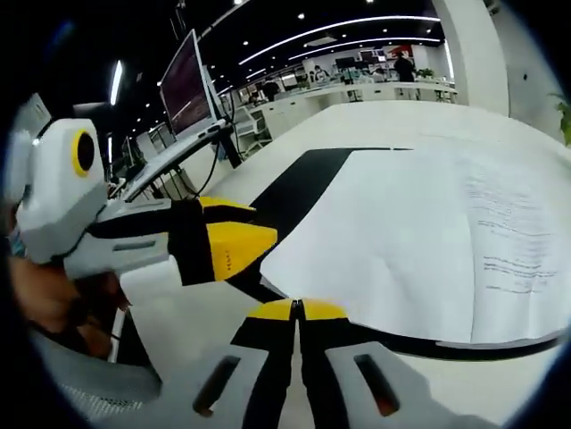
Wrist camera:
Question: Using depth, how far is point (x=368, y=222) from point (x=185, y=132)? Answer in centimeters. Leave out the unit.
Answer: 54.0

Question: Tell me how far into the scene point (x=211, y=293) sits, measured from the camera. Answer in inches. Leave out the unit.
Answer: 7.0

